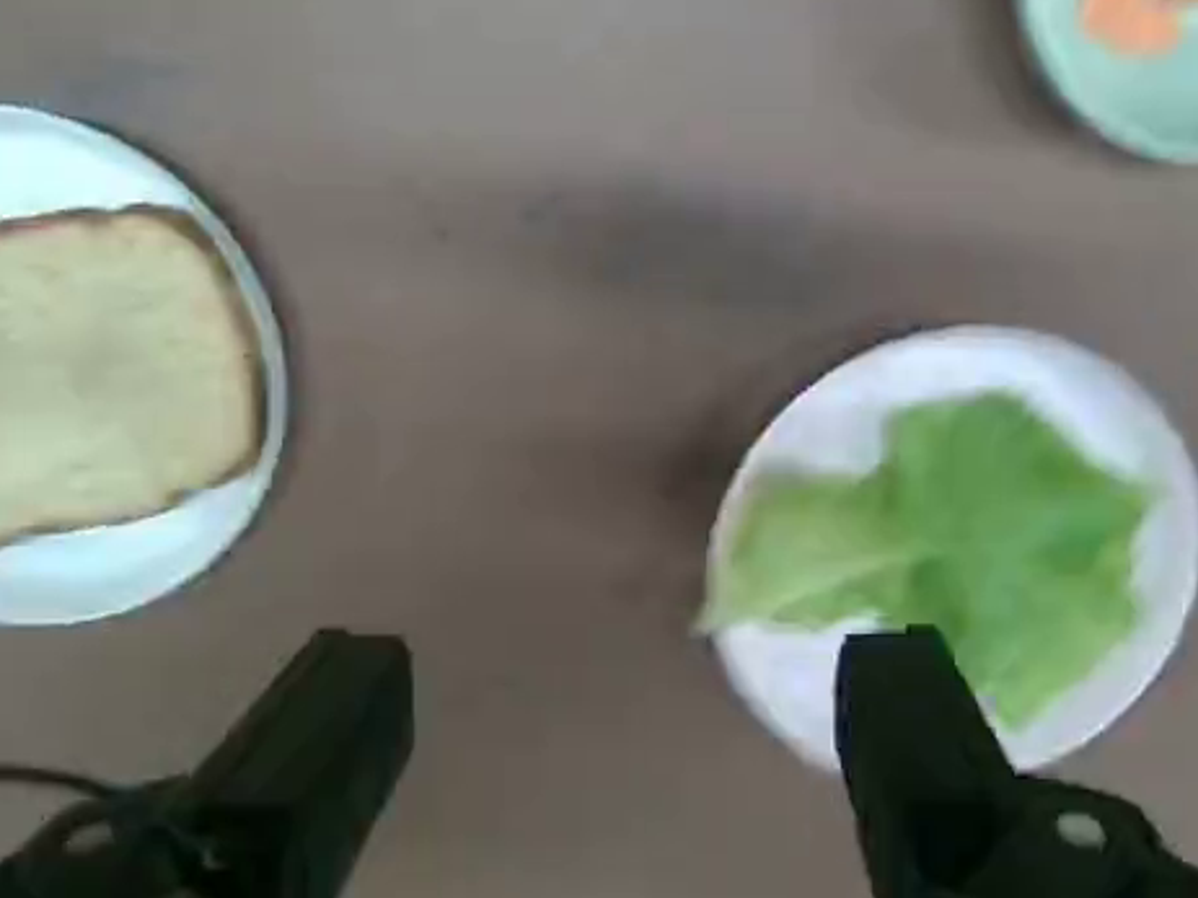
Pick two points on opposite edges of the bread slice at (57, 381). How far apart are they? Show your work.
Real span ≈ 10.7 cm
Edges: (16, 220), (93, 523)
Span in the image = √((93 - 16)² + (523 - 220)²) = 313 px
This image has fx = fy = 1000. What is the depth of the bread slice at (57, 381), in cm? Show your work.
Distance = focal length · real span / span in the image = 1000 · 10.7 / 313 = 34.2 cm
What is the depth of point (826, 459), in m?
0.37
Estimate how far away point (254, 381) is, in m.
0.34
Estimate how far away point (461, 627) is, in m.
0.39
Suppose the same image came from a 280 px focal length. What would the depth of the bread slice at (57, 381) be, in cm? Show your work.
Distance = focal length · real span / span in the image = 280 · 10.7 / 313 = 9.6 cm
